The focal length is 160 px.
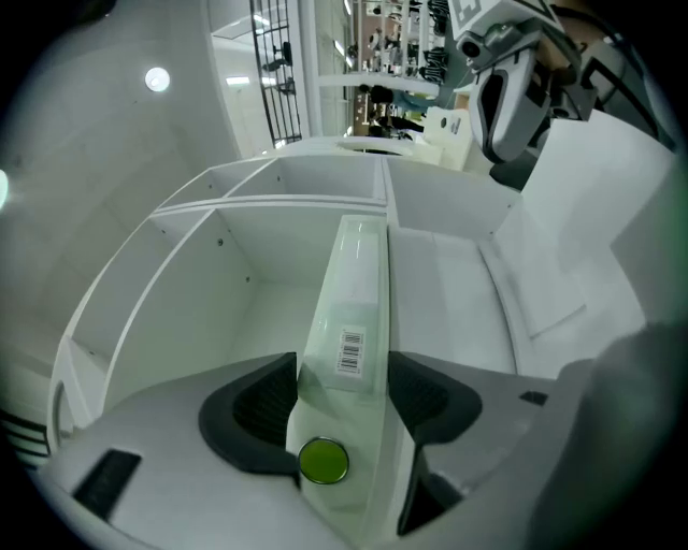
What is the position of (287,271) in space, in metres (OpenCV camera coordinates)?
(-0.134, -0.006, 0.380)

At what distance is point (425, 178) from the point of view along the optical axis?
1.374 feet

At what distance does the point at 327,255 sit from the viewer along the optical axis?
314 mm

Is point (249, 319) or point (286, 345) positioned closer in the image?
point (286, 345)

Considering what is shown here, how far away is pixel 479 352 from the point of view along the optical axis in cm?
31.4

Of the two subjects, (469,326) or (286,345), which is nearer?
(286,345)

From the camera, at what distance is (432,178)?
414 millimetres

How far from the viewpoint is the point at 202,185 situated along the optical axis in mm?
429

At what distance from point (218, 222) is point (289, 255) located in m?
0.156

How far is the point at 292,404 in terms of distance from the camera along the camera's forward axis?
0.256ft

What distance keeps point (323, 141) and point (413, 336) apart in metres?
2.082

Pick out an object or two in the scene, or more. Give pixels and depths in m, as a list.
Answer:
- box [360,278]: 0.120 m

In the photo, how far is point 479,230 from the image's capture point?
509mm

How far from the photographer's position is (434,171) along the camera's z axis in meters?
0.394

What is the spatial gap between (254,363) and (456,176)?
0.606 metres

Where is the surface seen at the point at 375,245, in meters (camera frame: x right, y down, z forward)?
(0.029, -0.025, 0.139)

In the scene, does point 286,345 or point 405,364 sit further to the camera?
point 286,345

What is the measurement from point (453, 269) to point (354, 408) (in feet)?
1.770
